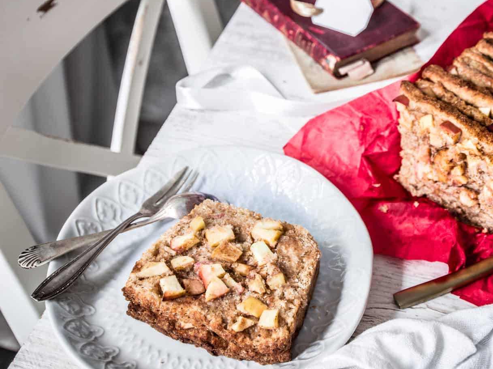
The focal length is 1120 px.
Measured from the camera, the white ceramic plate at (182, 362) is 69.7 centimeters away.
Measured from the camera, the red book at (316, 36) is 94.2 centimeters away.
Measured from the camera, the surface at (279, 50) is 96.5 centimeters away.
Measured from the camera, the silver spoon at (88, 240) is 73.9 centimeters away.
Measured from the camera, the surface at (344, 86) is 92.2 centimeters away.
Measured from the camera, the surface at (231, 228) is 73.6 centimeters away.
